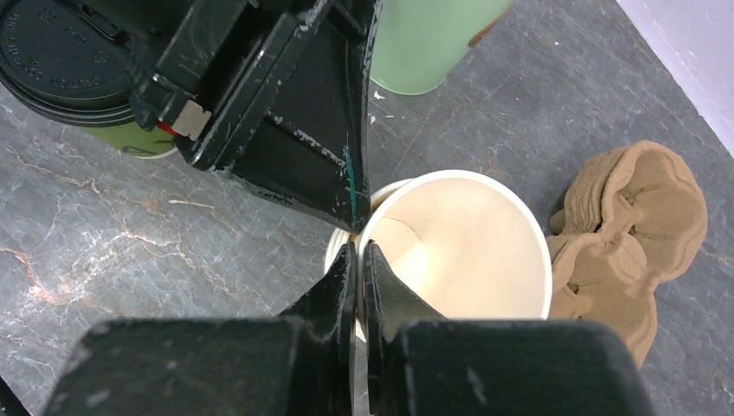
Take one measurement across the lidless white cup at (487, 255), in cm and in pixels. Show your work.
Physical span ≈ 8.2 cm
Edges: (373, 210), (551, 280)
Span in the image = √((551 − 373)² + (280 − 210)²) = 191 px
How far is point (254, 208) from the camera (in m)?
0.307
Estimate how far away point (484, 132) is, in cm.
37.8
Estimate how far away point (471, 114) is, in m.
0.378
